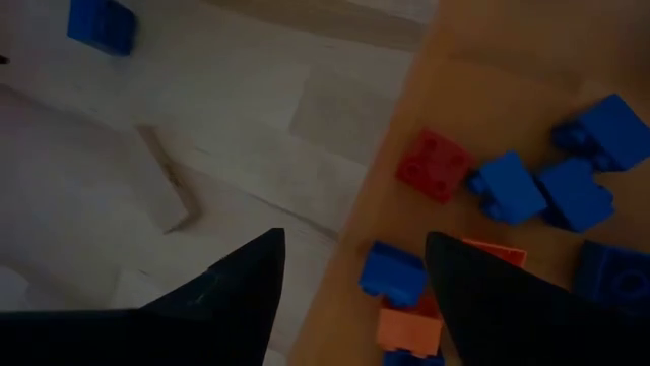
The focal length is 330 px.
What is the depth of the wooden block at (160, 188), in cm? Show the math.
Physical size: about 7.5 cm
Endpoints: (128, 136), (183, 226)
Size in pixels = sqrt((183 - 128)^2 + (226 - 136)^2) = 105 px
Distance from the camera = focal length * physical size / size in pixels = 330 * 7.5 / 105 = 23.6 cm
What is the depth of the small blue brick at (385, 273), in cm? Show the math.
Physical size: about 3.3 cm
Endpoints: (364, 265), (424, 288)
Size in pixels = sqrt((424 - 364)^2 + (288 - 265)^2) = 64 px
Distance from the camera = focal length * physical size / size in pixels = 330 * 3.3 / 64 = 17.0 cm
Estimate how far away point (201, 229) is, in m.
0.233
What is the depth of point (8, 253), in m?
0.269
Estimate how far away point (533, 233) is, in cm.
18.8
